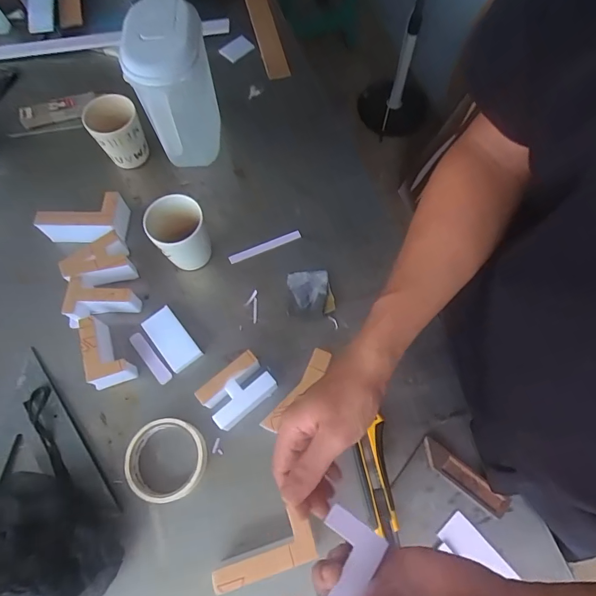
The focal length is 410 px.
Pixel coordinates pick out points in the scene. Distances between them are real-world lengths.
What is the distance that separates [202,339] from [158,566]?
264 millimetres

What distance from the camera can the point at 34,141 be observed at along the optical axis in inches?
28.25

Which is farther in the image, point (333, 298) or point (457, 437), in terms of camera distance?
point (333, 298)

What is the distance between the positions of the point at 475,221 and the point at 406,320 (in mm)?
106

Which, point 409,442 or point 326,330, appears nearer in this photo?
point 409,442

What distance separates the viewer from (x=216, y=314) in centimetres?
56.6

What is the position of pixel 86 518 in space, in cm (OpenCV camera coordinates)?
(-23.0, 23.9, 44.8)

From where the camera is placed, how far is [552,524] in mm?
452

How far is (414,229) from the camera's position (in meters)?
0.376

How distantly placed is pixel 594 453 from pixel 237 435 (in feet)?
1.188

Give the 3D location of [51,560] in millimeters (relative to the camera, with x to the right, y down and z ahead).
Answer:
(-247, 263, 413)

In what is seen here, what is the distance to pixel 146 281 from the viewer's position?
1.971 ft

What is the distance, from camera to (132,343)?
1.853 ft

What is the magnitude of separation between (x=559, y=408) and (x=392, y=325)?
0.133 metres

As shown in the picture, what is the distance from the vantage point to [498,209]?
354 mm

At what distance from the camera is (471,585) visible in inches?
10.54

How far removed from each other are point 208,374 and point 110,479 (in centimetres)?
16.8

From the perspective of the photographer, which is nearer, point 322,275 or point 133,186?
point 322,275

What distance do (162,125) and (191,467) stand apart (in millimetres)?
441

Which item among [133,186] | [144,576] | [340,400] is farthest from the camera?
[133,186]

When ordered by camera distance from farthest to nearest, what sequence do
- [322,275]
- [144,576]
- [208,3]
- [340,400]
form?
[208,3]
[322,275]
[144,576]
[340,400]

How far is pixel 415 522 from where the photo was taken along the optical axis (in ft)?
1.538

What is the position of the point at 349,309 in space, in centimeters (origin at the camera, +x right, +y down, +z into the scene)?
(7.0, 1.6, 56.1)
